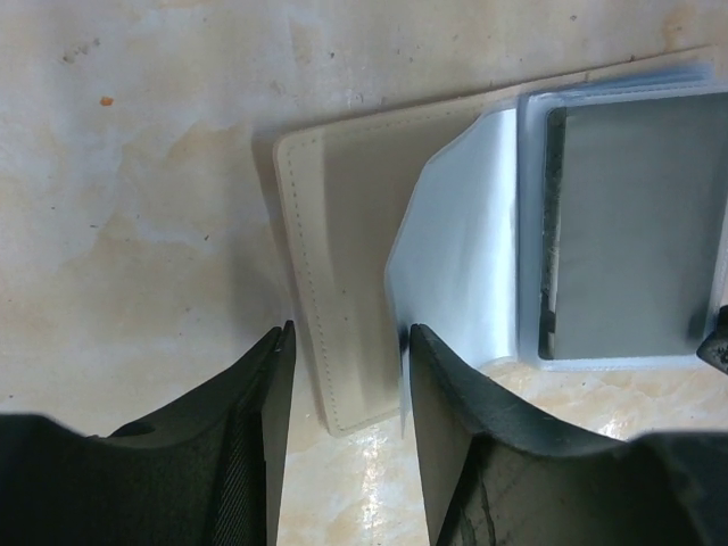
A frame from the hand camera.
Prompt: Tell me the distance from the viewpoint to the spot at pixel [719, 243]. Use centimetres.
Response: ~15.5 centimetres

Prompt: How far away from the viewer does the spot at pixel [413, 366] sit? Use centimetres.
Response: ~13.5 centimetres

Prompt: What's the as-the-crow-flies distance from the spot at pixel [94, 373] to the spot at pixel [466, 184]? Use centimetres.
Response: ~12.3 centimetres

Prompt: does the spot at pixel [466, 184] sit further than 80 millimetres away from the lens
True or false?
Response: True

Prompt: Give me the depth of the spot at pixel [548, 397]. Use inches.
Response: ~8.2 inches

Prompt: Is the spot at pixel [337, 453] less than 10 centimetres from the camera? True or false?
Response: False

